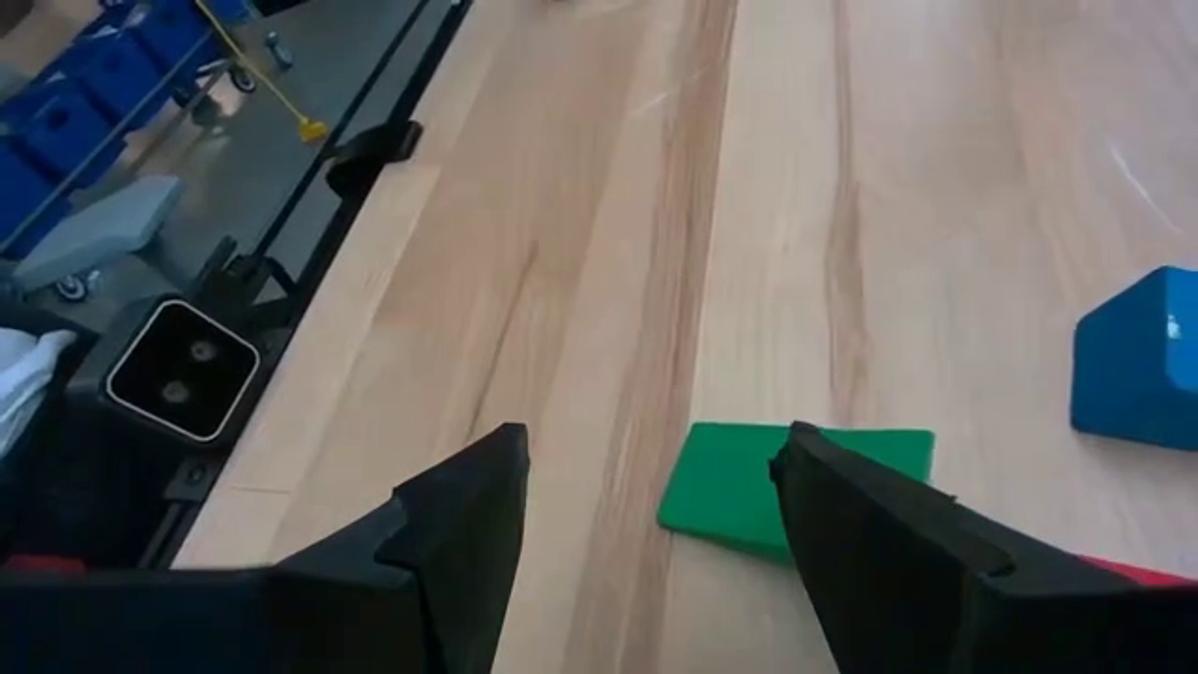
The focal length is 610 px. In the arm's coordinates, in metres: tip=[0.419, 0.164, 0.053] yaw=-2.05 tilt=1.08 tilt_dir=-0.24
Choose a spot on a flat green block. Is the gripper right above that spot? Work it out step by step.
Flat green block: pixel (730, 482)
Going straight down, the gripper lands at: (727, 530)
Error right in the picture ≈ 0.002 m
Error up in the picture ≈ 0.011 m
Picture right, in the arm's axes = (cos(yaw), sin(yaw)) = (cos(-2.05), sin(-2.05)) = (-0.461, -0.887)
Picture up, in the arm's axes = (-sin(yaw), cos(yaw)) = (0.887, -0.461)
Move = error right · picture right + error up · picture up = 0.002 · (-0.461, -0.887) + 0.011 · (0.887, -0.461) = (0.009, -0.007) m
Target = tip + move = (0.419, 0.164) + (0.009, -0.007) = (0.428, 0.157) m
Distance to move = √(0.009² + (-0.007)²) = 0.011 m
Lined up (within 0.02 m)? 0.011 < 0.02, so yes
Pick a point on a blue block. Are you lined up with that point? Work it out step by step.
Blue block: pixel (1139, 356)
Going straight down, the gripper lands at: (727, 530)
Error right in the picture ≈ 0.088 m
Error up in the picture ≈ 0.019 m
Picture right, in the arm's axes = (cos(yaw), sin(yaw)) = (cos(-2.05), sin(-2.05)) = (-0.461, -0.887)
Picture up, in the arm's axes = (-sin(yaw), cos(yaw)) = (0.887, -0.461)
Move = error right · picture right + error up · picture up = 0.088 · (-0.461, -0.887) + 0.019 · (0.887, -0.461) = (-0.024, -0.087) m
Target = tip + move = (0.419, 0.164) + (-0.024, -0.087) = (0.395, 0.077) m
Distance to move = √((-0.024)² + (-0.087)²) = 0.090 m
Lined up (within 0.02 m)? 0.090 ≥ 0.02, so no
